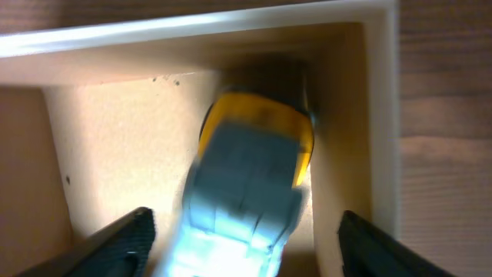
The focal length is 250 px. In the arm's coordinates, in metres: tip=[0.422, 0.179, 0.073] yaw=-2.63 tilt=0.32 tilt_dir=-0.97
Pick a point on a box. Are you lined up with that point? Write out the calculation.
Box: at (137, 97)
Going straight down, the gripper lands at: (243, 223)
Offset right in the image ~ -0.077 m
Offset up in the image ~ 0.053 m
Image right, in the arm's axes = (cos(yaw), sin(yaw)) = (cos(-2.63), sin(-2.63)) = (-0.872, -0.490)
Image up, in the arm's axes = (-sin(yaw), cos(yaw)) = (0.490, -0.872)
Move = offset right * image right + offset up * image up = -0.077 * (-0.872, -0.490) + 0.053 * (0.490, -0.872) = (0.093, -0.008) m
Target = tip + move = (0.422, 0.179) + (0.093, -0.008) = (0.515, 0.171) m
Length of the move = sqrt(0.093**2 + (-0.008)**2) = 0.093 m
Lined up (within 0.02 m)? 0.093 >= 0.02, so no
